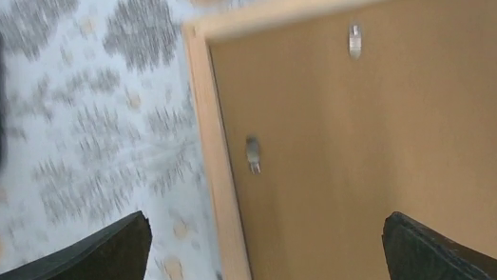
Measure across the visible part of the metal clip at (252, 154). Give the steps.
Real size ≈ 2.4 cm
Edges: (252, 136), (253, 173)
Size in pixels = √((253 − 252)² + (173 − 136)²) = 37 px
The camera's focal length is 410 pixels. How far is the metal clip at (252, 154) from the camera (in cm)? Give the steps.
Distance = focal length × real size ÷ size in pixels = 410 × 2.4 ÷ 37 = 26.6 cm
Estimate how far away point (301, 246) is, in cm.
25.2
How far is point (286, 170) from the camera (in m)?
0.259
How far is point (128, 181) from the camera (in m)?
0.279
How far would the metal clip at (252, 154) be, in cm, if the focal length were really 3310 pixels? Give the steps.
Distance = focal length × real size ÷ size in pixels = 3310 × 2.4 ÷ 37 = 214.7 cm
